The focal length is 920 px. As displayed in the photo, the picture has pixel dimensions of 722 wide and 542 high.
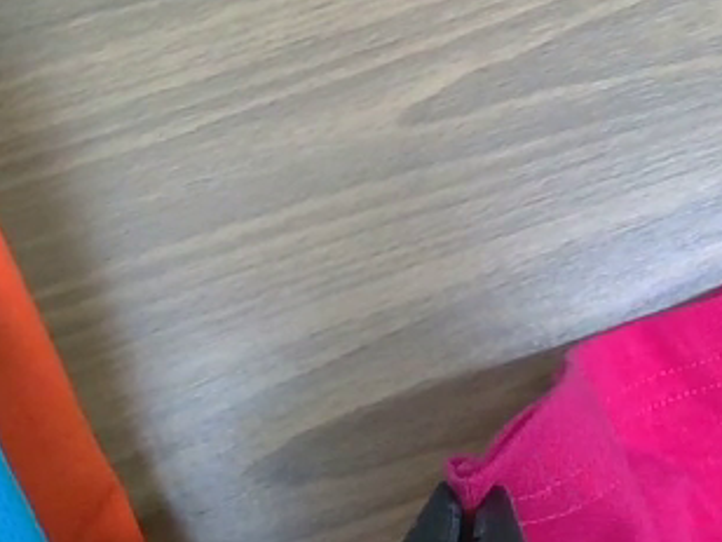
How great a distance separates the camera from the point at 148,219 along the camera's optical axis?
22.5cm

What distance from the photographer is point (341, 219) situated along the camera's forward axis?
226 millimetres

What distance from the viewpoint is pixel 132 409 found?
0.723 ft

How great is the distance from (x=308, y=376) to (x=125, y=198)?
0.190 feet

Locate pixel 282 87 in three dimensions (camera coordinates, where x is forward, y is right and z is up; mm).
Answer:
(229, -17, 42)

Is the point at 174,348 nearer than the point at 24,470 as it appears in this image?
No

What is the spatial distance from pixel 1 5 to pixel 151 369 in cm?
8.7

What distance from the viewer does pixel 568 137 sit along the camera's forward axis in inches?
9.04

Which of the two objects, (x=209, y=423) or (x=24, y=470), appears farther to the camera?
(x=209, y=423)

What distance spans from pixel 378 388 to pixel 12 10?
0.118 m

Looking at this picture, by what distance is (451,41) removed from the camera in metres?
0.231

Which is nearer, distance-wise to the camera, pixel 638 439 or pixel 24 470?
pixel 24 470

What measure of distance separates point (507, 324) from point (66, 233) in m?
0.104

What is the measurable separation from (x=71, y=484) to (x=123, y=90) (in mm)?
92

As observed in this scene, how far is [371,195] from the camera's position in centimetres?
22.7

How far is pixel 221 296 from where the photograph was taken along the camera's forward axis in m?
0.224

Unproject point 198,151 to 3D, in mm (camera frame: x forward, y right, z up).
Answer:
(226, -37, 27)

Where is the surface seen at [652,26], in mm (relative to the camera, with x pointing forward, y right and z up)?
(233, 74, 62)

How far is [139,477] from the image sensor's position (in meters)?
0.219

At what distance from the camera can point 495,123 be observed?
0.229 metres

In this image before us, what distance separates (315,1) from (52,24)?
0.194ft
